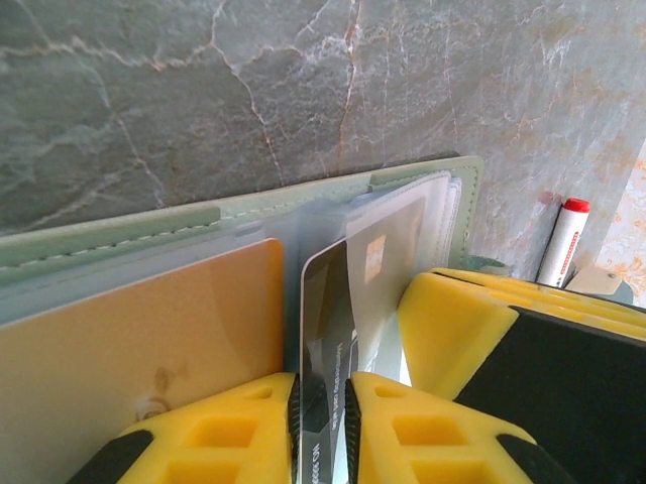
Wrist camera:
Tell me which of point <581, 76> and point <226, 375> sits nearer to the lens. Point <226, 375>.
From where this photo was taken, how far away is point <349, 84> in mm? 85 mm.
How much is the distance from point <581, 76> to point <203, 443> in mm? 229 mm.
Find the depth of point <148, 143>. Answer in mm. 60 mm.
